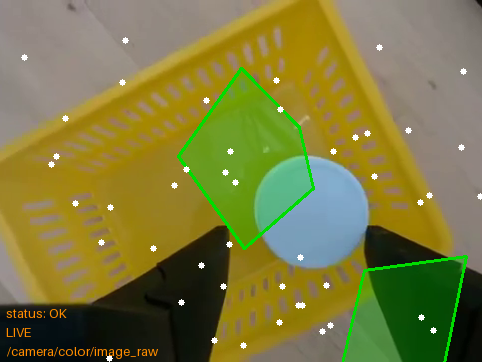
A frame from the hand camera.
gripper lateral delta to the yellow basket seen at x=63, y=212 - Left: 4 inches.
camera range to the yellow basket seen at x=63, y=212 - 6 inches.
